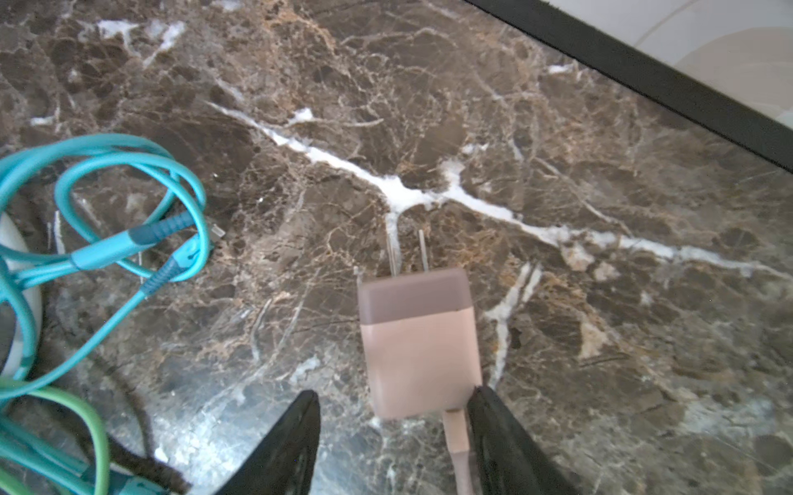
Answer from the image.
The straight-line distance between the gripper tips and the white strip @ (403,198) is eight centimetres.
